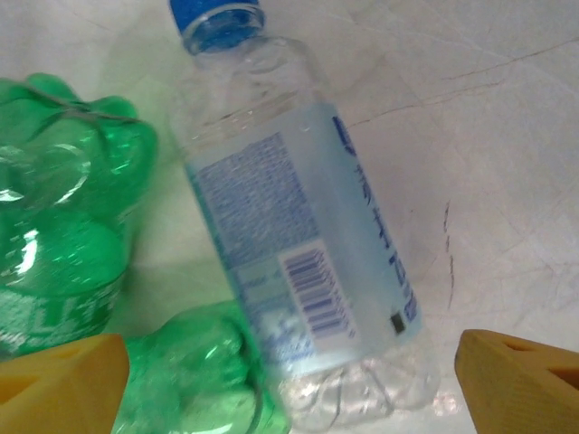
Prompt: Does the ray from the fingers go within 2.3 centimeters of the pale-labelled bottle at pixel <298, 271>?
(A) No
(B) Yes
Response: (B) Yes

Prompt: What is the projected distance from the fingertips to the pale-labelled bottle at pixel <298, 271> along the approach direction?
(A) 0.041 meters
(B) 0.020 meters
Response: (B) 0.020 meters

